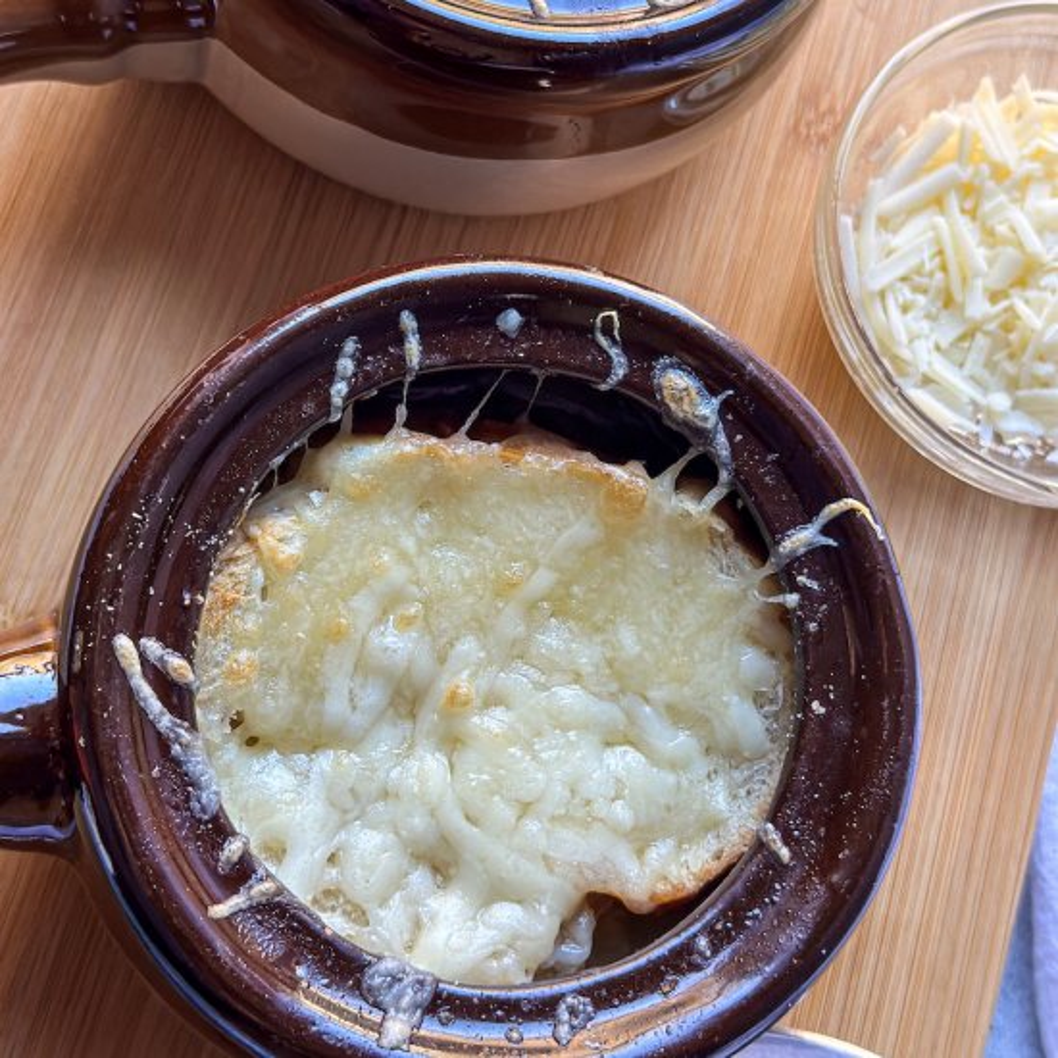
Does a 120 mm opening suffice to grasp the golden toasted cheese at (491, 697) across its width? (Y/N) Y
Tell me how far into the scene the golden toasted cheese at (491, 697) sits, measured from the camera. 373 mm
